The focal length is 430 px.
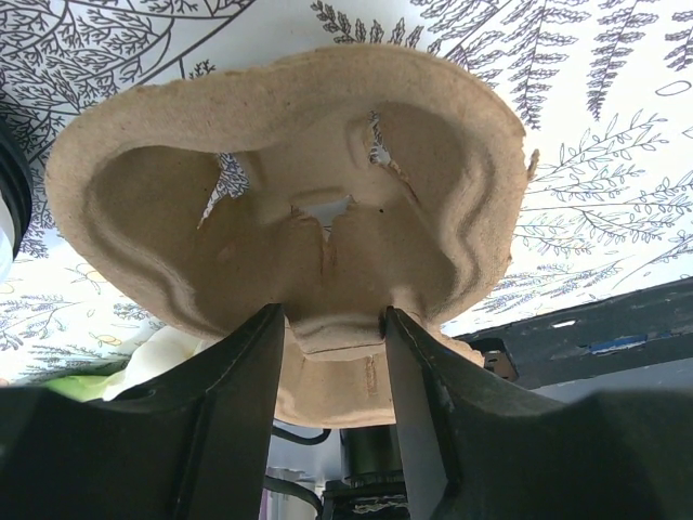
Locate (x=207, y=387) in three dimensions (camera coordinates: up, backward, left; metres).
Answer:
(-0.023, -0.078, 0.024)

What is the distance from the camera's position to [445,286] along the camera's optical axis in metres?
0.13

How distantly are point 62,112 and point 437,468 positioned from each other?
0.13 metres

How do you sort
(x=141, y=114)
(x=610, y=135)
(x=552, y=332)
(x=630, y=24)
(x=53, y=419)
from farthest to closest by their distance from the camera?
(x=552, y=332) > (x=610, y=135) > (x=630, y=24) > (x=141, y=114) > (x=53, y=419)

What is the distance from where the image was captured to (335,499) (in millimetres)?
265

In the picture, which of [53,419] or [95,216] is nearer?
[53,419]

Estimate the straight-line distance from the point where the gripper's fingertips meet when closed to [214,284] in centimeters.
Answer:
4.2

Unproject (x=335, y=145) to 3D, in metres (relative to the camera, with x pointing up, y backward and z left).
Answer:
(0.036, -0.130, 0.001)

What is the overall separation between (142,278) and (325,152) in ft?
0.22

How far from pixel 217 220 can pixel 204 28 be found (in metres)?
0.06

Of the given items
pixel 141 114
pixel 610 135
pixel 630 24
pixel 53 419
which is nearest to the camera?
pixel 53 419

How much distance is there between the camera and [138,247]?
0.11 meters

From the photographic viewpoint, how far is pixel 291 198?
148 millimetres

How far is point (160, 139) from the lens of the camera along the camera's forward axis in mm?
87

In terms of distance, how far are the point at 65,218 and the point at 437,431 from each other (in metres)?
0.09

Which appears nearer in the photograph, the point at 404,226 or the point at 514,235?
the point at 404,226

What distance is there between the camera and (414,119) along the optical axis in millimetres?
106

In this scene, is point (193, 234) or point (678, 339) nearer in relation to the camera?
point (193, 234)

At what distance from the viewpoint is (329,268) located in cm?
15.0

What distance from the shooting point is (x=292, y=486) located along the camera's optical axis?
0.922ft

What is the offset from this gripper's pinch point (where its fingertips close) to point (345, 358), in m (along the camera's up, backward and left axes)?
(-0.018, -0.015, -0.004)

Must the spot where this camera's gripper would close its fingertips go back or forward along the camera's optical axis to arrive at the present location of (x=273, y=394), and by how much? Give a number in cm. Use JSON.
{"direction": "back", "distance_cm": 3.1}

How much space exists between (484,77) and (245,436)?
0.11 m

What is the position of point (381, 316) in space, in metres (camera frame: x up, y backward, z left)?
(-0.018, -0.146, -0.015)

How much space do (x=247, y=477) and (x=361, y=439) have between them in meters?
0.21

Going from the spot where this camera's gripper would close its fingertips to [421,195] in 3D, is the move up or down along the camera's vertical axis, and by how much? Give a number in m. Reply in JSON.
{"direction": "up", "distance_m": 0.037}

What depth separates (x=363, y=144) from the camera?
129 millimetres
